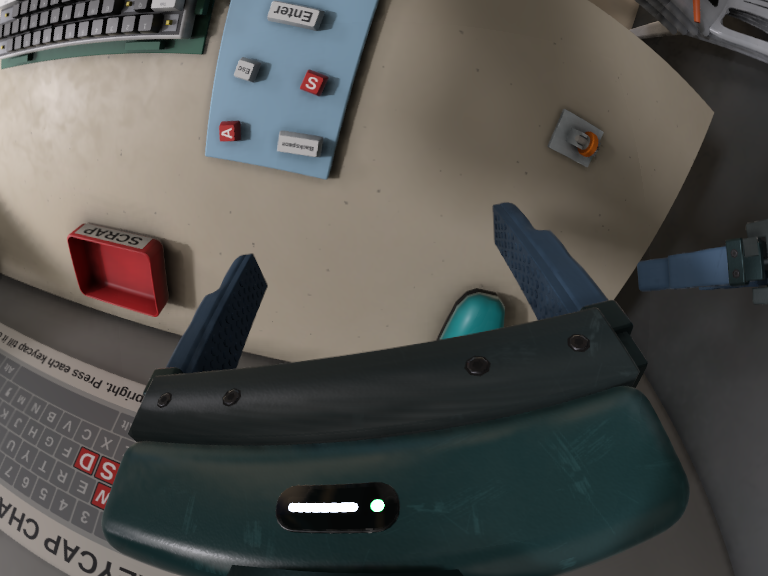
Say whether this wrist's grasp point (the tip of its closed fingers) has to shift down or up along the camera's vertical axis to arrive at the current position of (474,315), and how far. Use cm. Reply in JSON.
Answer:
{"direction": "down", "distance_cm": 4.7}

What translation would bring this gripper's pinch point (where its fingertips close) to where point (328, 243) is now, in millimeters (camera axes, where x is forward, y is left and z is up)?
(169, 48, 24)

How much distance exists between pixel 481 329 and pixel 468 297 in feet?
0.119

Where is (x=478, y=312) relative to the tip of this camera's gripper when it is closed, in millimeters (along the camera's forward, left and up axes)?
(186, -102, -44)

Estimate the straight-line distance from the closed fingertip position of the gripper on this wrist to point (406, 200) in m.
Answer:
0.159

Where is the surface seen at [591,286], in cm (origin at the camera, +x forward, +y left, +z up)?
(8.6, -6.0, 0.0)

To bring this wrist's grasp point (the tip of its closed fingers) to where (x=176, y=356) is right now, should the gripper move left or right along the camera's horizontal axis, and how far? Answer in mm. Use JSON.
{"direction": "left", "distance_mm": 65}

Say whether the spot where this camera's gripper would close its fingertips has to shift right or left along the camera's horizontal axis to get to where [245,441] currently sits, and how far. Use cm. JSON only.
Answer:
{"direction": "left", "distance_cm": 2.1}

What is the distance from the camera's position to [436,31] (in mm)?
209

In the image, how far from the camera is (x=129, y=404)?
29.0 centimetres

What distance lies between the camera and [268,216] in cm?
30.1

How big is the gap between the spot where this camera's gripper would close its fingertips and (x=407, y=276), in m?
0.197

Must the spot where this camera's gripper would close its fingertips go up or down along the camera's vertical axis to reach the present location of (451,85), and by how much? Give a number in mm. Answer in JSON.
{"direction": "up", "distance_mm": 144}

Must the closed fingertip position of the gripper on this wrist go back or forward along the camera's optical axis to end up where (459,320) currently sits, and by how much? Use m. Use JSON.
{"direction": "forward", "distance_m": 0.199}

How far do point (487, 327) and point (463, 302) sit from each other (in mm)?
37

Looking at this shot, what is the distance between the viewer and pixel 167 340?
38.0cm

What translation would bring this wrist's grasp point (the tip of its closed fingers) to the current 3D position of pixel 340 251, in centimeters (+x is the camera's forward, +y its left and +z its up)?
(17.5, 3.7, 1.7)

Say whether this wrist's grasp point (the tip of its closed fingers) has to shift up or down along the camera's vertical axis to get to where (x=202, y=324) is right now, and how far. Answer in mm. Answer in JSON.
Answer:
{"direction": "down", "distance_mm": 32}

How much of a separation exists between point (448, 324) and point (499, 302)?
62mm

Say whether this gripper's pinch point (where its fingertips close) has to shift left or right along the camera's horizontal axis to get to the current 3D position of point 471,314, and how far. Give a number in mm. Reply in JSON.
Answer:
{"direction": "right", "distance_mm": 95}
